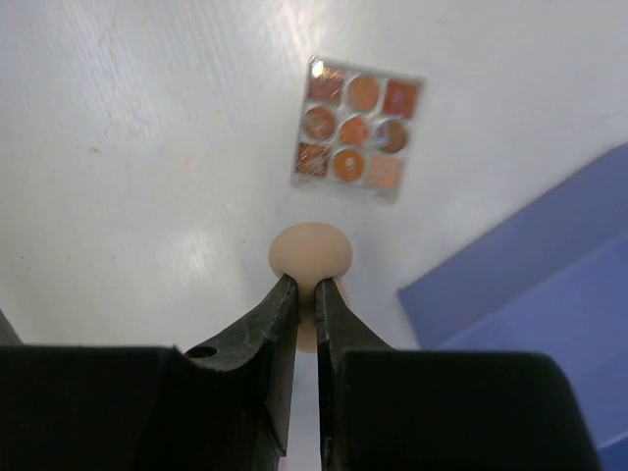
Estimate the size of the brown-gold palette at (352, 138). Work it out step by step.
Actual size ≈ 6.9 cm
Endpoints: (342, 189), (367, 68)
Size in pixels = √((367 - 342)² + (189 - 68)²) = 124 px
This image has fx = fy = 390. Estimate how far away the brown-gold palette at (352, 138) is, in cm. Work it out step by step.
Distance from the camera = focal length · actual size / size in pixels = 390 · 6.9 / 124 = 21.7 cm
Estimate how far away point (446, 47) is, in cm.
21.3
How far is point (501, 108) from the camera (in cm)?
22.5
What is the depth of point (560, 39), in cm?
21.4
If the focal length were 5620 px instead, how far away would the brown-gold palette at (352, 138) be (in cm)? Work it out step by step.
Distance from the camera = focal length · actual size / size in pixels = 5620 · 6.9 / 124 = 312.7 cm
